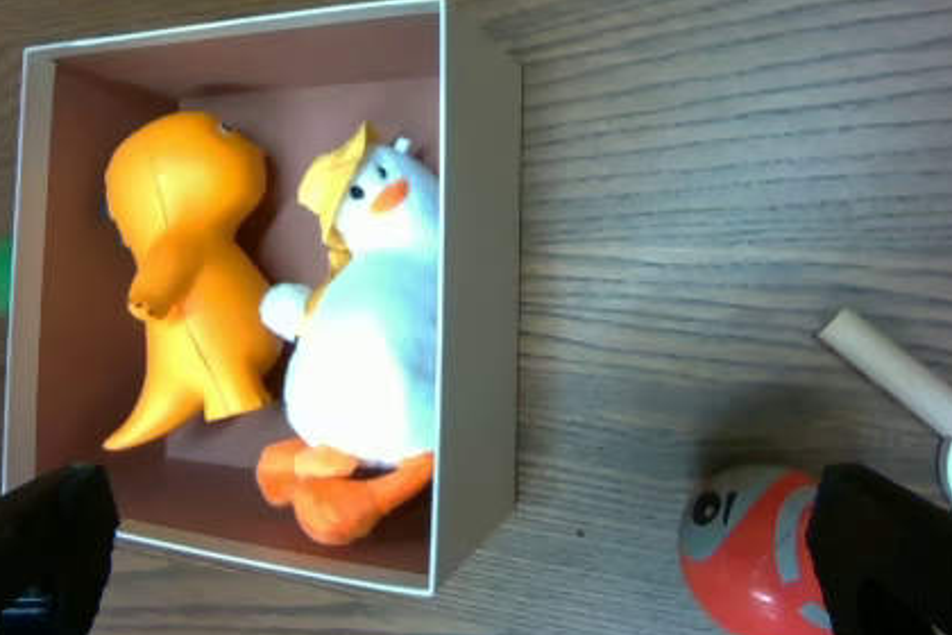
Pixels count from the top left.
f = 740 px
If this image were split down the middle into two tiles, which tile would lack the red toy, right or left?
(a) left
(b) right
a
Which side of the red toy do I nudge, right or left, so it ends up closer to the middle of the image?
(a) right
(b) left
a
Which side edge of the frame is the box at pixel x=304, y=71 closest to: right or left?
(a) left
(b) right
a
